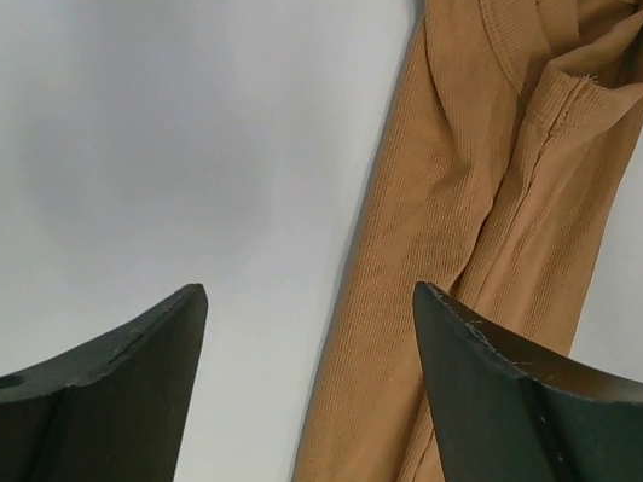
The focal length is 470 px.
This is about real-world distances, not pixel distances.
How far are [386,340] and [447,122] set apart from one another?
111mm

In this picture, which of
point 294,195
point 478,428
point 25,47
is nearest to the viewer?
point 478,428

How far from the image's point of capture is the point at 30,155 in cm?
17.8

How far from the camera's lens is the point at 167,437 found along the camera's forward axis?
111 mm

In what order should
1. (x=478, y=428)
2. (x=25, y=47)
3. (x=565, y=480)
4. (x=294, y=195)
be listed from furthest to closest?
(x=294, y=195) > (x=25, y=47) > (x=478, y=428) > (x=565, y=480)

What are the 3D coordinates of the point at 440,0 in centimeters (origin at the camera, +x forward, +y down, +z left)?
(21.0, -10.8, -5.3)

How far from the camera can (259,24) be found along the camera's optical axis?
19.4 cm

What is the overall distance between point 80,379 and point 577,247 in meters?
0.26

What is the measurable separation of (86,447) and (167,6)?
0.548 ft

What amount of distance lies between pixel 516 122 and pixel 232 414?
0.654ft

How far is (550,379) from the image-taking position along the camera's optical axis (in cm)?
7.5

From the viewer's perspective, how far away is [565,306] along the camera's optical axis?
0.27 metres

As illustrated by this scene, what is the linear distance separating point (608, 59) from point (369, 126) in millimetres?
123

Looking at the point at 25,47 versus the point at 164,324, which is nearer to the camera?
the point at 164,324

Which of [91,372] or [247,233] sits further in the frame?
[247,233]

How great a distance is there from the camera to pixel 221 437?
227 millimetres

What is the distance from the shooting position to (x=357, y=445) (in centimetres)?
24.7

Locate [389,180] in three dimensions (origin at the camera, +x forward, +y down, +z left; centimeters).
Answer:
(22.3, -2.8, -3.2)

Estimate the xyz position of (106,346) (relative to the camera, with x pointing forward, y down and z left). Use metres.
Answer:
(0.093, 0.021, 0.043)

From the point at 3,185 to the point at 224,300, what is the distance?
0.323 ft

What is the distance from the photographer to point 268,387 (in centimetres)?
22.9

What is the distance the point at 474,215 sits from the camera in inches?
9.39
